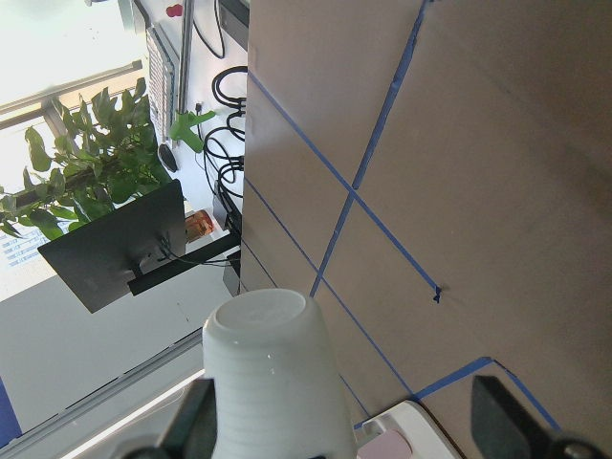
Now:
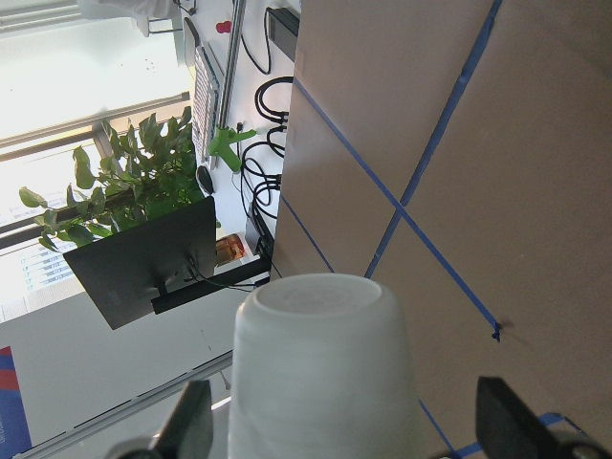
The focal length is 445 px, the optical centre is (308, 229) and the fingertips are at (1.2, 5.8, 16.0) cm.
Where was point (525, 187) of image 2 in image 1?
[450, 178]
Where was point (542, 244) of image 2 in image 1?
[466, 223]
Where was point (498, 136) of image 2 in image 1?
[426, 134]
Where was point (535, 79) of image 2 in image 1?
[450, 90]
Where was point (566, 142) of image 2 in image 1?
[477, 142]
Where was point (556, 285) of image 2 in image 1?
[479, 256]
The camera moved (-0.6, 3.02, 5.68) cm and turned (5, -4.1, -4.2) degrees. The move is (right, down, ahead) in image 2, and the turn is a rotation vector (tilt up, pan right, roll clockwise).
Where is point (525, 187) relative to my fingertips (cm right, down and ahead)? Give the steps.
Match in image 1: (450, 178)
Lens distortion: small
With the camera's turn undone = (450, 178) rotated by (-5, 4.1, 4.2) degrees = (487, 228)
Parallax in y = 228 - 187 = 41 px
Pixels from centre = 228 - 229 = -1 px
Depth = (focal length * move down - pixels from centre * move ahead) / parallax = (445 * 3.02 - (-1) * 5.68) / 41 = (1343.9 - (-5.68)) / 41 = 1349.58 / 41 = 32.9 cm
Right of the camera = (x - centre x) * depth / focal length = (525 - 308) * 32.9 / 445 = 16.0 cm
Down from the camera = (y - centre y) * depth / focal length = (187 - 229) * 32.9 / 445 = -3.1 cm
Offset = (right, down, depth) - fingertips = (16.0, -3.1, 32.9) - (1.2, 5.8, 16.0) = (14.8, -8.9, 16.9) cm
Would closing now pinch that exact spot? no
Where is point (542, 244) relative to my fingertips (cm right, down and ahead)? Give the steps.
Match in image 1: (466, 223)
Lens distortion: small
With the camera's turn undone = (466, 223) rotated by (-5, 4.1, 4.2) degrees = (502, 275)
Parallax in x = 502 - 542 = -40 px
Pixels from centre = 502 - 308 = 194 px
Depth = (focal length * move right - pixels from centre * move ahead) / parallax = (445 * (-0.6) - 194 * 5.68) / (-40) = (-267 - 1101.92) / (-40) = -1368.92 / (-40) = 34.2 cm
Right of the camera = (x - centre x) * depth / focal length = (542 - 308) * 34.2 / 445 = 18.0 cm
Down from the camera = (y - centre y) * depth / focal length = (244 - 229) * 34.2 / 445 = 1.2 cm
Offset = (right, down, depth) - fingertips = (18.0, 1.2, 34.2) - (1.2, 5.8, 16.0) = (16.8, -4.6, 18.2) cm
Would closing now pinch that exact spot? no
